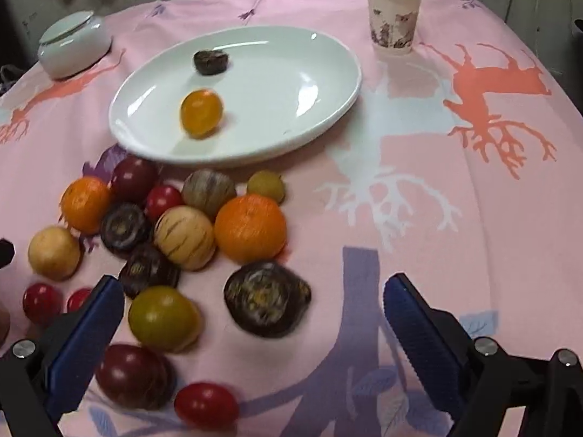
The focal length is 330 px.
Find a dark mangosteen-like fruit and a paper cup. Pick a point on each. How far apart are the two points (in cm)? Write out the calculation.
Dark mangosteen-like fruit: pixel (267, 299), depth ≈ 17.2 cm
Paper cup: pixel (393, 16), depth ≈ 31.7 cm
Difference in the image plane ≈ 29.3 cm
Depth difference = 31.7 − 17.2 = 14.5 cm
Total distance = √(difference in the image plane² + depth difference²) = √(29.3² + 14.5²) = 32.7 cm
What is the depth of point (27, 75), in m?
0.530
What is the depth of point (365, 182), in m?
0.240
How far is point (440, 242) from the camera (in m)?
0.193
